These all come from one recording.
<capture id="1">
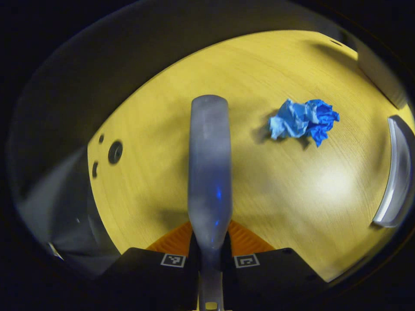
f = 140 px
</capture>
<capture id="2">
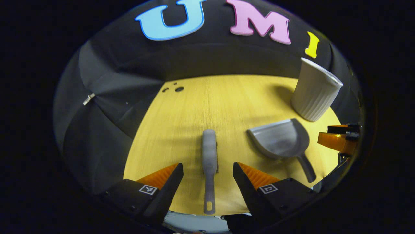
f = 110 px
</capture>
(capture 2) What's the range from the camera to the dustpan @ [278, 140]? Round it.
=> About 11 inches.
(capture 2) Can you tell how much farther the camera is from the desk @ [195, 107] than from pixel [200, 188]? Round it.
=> About 9 inches.
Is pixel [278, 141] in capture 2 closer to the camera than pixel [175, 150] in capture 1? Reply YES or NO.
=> NO.
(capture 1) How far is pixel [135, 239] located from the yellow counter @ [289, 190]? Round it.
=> About 9 inches.
